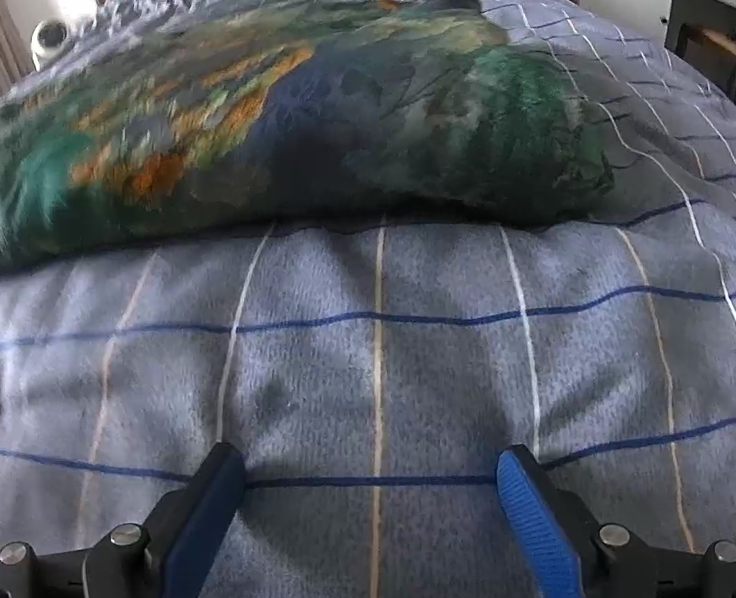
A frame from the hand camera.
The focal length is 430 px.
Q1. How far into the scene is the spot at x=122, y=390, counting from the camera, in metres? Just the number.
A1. 0.131

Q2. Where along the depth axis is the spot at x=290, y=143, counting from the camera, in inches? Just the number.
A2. 5.8

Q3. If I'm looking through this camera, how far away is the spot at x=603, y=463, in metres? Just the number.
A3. 0.104

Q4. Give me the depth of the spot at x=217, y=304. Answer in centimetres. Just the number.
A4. 15.2

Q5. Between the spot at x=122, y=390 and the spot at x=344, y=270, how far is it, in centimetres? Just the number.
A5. 9.1

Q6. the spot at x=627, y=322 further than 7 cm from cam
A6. yep

